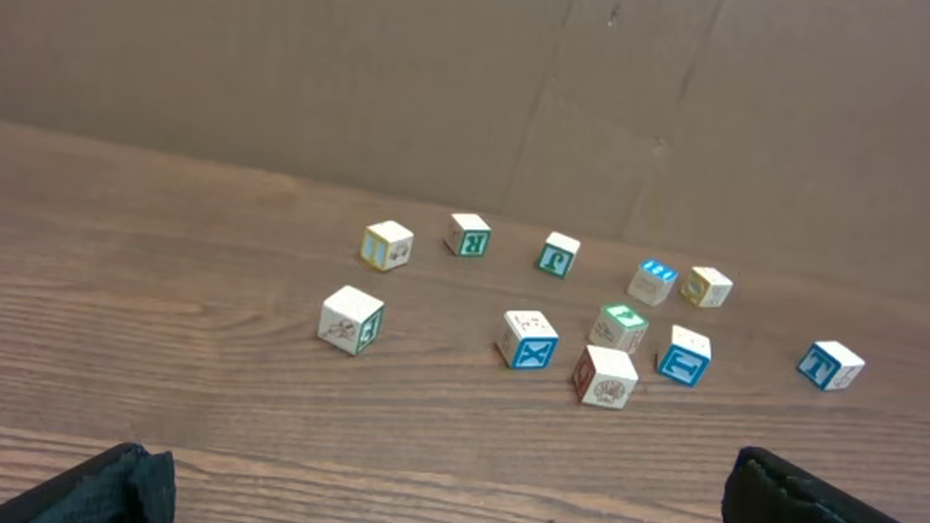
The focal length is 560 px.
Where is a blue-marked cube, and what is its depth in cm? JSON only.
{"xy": [832, 365], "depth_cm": 46.4}
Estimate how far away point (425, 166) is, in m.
0.614
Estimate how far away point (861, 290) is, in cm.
70.7
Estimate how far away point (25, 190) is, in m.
0.452
